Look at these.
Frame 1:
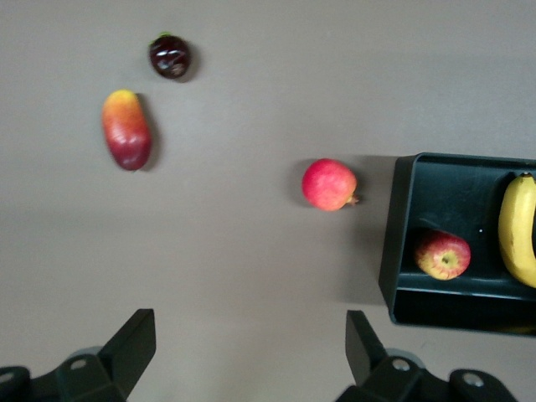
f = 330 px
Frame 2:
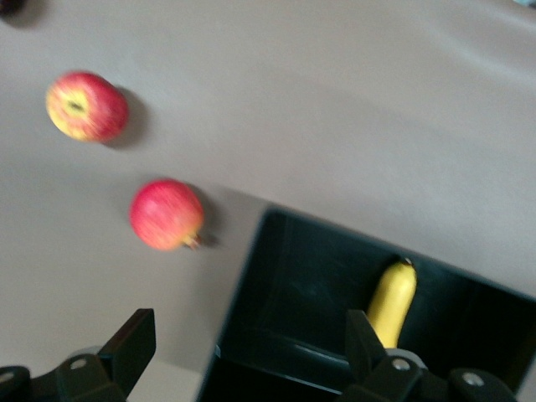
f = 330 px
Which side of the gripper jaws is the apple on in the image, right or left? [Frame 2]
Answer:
left
